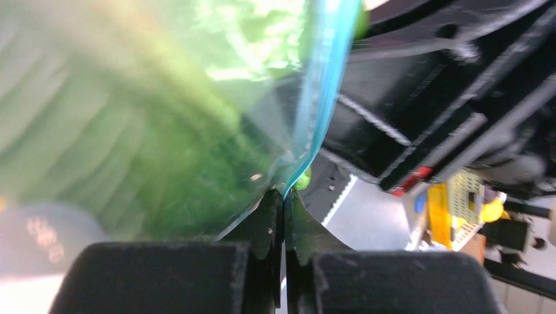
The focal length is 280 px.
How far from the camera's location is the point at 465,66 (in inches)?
4.27

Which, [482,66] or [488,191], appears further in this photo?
[488,191]

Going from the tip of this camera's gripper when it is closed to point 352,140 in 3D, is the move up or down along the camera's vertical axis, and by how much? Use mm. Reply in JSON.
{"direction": "up", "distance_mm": 27}

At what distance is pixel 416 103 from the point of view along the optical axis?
12.2 centimetres

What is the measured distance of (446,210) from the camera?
0.845 meters

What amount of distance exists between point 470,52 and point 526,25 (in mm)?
18

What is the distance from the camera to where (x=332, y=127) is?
0.128 m

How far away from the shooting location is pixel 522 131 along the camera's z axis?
0.144m

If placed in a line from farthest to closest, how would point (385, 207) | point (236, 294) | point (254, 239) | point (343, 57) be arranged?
point (385, 207)
point (343, 57)
point (254, 239)
point (236, 294)

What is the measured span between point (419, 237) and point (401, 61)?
928mm

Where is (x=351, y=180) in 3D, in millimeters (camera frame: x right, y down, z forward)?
(128, 44, 528)

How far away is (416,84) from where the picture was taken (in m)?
0.118

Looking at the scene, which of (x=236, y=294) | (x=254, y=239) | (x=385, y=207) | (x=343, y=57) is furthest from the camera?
(x=385, y=207)

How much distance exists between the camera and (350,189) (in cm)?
53.0

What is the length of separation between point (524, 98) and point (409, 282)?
11.5 cm

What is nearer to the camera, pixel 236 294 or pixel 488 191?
pixel 236 294

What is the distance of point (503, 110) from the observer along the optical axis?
0.363 ft

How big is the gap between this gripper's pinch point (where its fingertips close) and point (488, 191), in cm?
74.7

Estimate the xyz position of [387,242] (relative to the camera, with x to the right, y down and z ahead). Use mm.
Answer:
(261, 213, 704)

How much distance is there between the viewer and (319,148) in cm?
12.9

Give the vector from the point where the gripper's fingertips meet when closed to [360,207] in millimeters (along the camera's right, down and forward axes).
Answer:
(157, 82, 422)

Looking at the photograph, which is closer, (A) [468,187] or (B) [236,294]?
(B) [236,294]

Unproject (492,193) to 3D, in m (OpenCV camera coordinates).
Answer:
(0.522, 0.090, 0.698)

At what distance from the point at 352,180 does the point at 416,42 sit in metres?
0.445

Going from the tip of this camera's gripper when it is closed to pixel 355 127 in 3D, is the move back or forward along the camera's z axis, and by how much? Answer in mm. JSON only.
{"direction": "back", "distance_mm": 21}

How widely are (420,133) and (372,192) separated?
1.667 ft
